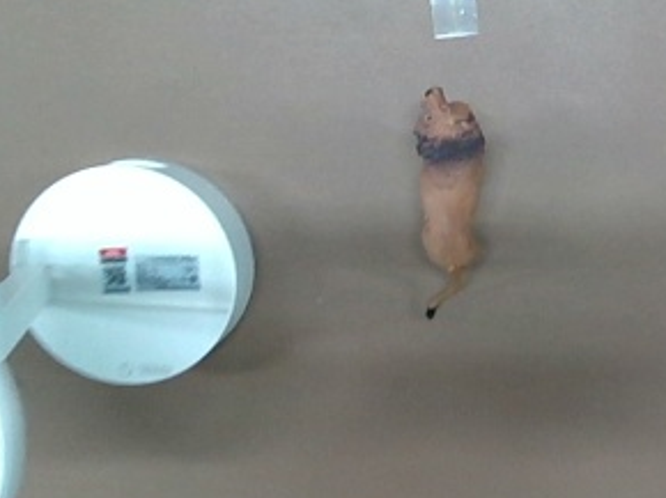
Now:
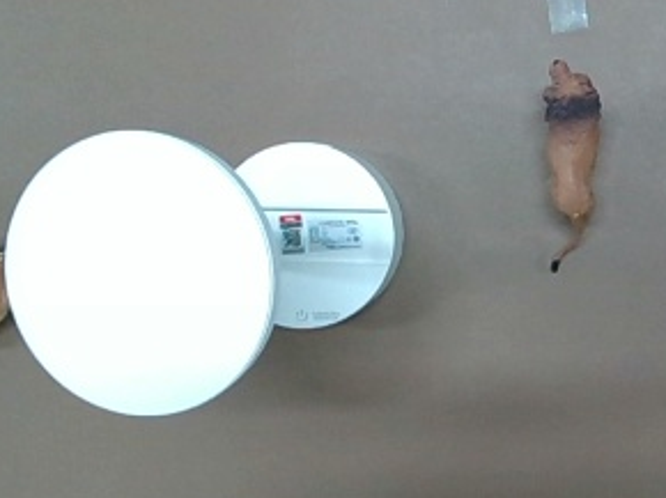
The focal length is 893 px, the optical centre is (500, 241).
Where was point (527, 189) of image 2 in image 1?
[400, 221]
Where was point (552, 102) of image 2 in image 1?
[423, 140]
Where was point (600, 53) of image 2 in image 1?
[491, 65]
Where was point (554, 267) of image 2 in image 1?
[430, 313]
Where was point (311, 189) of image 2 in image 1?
[135, 222]
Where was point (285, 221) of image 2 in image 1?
[107, 255]
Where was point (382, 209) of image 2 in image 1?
[222, 246]
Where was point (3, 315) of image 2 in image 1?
out of view
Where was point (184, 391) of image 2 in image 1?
out of view
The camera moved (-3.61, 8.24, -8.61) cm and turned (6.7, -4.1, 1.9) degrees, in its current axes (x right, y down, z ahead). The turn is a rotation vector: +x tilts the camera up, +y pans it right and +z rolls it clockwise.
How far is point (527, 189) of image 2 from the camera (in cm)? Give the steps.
Match in image 1: (400, 221)
Lens distortion: small
Corrected for the turn = (400, 221) rotated by (-6.7, 4.1, -1.9) degrees = (465, 328)
Disparity in y = 328 - 189 = 139 px
Pixels from centre = 328 - 241 = 87 px
Depth = (focal length * move down - pixels from centre * move ahead) / disparity = (893 * 8.24 - 87 * (-8.61)) / 139 = (7358.32 - (-749.07)) / 139 = 8107.39 / 139 = 58.3 cm
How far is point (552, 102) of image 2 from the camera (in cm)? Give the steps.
Match in image 1: (423, 140)
Lens distortion: small
Corrected for the turn = (423, 140) rotated by (-6.7, 4.1, -1.9) degrees = (486, 247)
Disparity in y = 247 - 102 = 145 px
Pixels from centre = 247 - 241 = 6 px
Depth = (focal length * move down - pixels from centre * move ahead) / disparity = (893 * 8.24 - 6 * (-8.61)) / 145 = (7358.32 - (-51.66)) / 145 = 7409.98 / 145 = 51.1 cm
